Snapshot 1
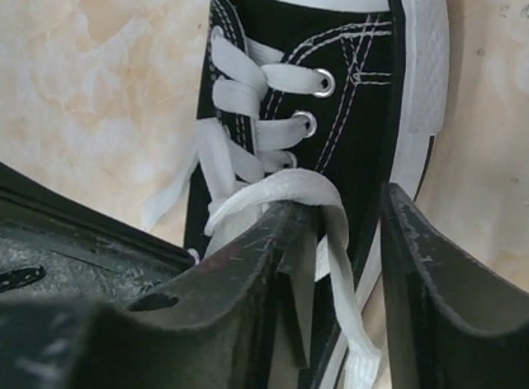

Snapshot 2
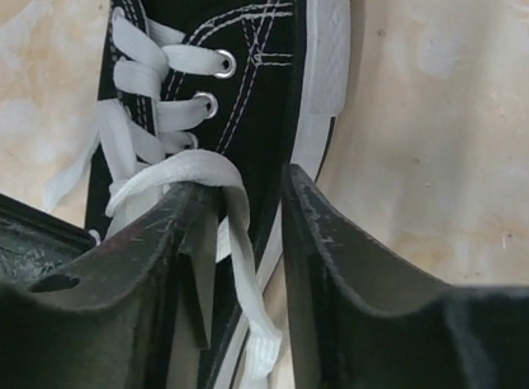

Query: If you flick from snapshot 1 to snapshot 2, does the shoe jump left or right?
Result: left
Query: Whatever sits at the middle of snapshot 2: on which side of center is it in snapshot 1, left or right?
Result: right
